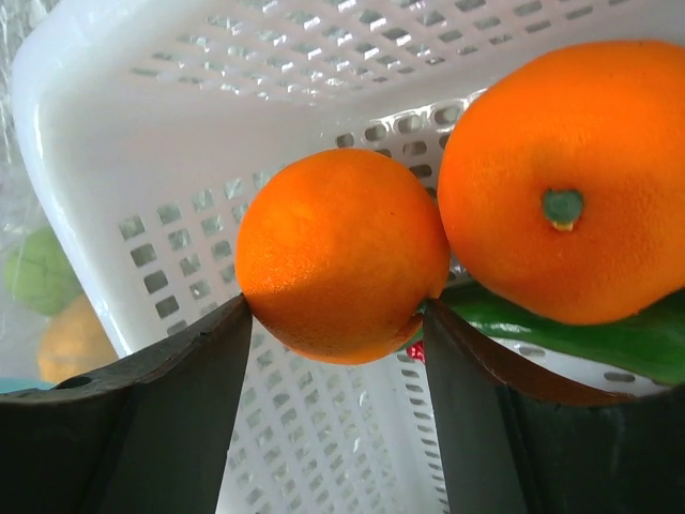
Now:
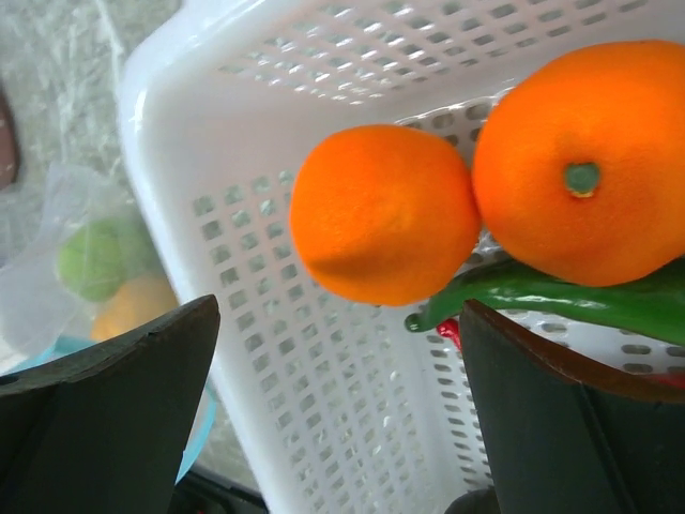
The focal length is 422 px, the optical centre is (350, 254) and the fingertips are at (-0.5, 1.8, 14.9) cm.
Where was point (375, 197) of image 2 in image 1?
[322, 228]
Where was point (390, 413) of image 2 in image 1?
[359, 438]
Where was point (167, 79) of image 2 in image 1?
[64, 84]
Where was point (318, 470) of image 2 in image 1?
[278, 508]
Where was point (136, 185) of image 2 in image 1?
[43, 205]
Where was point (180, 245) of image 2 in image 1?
[104, 273]
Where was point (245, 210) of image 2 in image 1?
[184, 230]
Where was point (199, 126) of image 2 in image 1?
[119, 136]
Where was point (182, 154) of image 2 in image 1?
[101, 169]
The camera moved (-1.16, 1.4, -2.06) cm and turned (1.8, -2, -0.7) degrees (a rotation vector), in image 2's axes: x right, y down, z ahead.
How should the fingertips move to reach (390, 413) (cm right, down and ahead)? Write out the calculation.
Same point in image 1: (359, 438)
Lens distortion: small
Without the rotation = (359, 438) rotated by (-1.8, 2, 0.7) degrees = (372, 454)
Parallax in y = 454 - 413 = 41 px
Pixels from centre = 454 - 254 = 200 px
Depth = (focal length * move down - pixels from centre * move ahead) / parallax = (422 * 1.4 - 200 * (-2.06)) / 41 = (590.8 - (-412)) / 41 = 1002.8 / 41 = 24.5 cm
Right of the camera = (x - centre x) * depth / focal length = (390 - 350) * 24.5 / 422 = 2.3 cm
Down from the camera = (y - centre y) * depth / focal length = (413 - 254) * 24.5 / 422 = 9.2 cm
From the fingertips = (right, down, depth) - fingertips = (2.3, 9.2, 24.5) - (-0.5, 1.8, 14.9) = (2.8, 7.4, 9.6) cm
If I closed now, would that point be between the fingertips? no
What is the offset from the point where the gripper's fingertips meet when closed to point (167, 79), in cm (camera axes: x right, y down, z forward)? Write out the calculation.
Same point in image 1: (64, 84)
Lens distortion: small
Without the rotation = (64, 84) rotated by (-1.8, 2, 0.7) degrees = (90, 100)
Parallax in x = 90 - 167 = -77 px
Pixels from centre = 90 - 350 = -260 px
Depth = (focal length * move right - pixels from centre * move ahead) / parallax = (422 * (-1.16) - (-260) * (-2.06)) / (-77) = (-489.52 - 535.6) / (-77) = -1025.12 / (-77) = 13.3 cm
Right of the camera = (x - centre x) * depth / focal length = (167 - 350) * 13.3 / 422 = -5.8 cm
Down from the camera = (y - centre y) * depth / focal length = (79 - 254) * 13.3 / 422 = -5.5 cm
From the fingertips = (right, down, depth) - fingertips = (-5.8, -5.5, 13.3) - (-0.5, 1.8, 14.9) = (-5.3, -7.3, -1.6) cm
If I closed now, would that point be between the fingertips? no
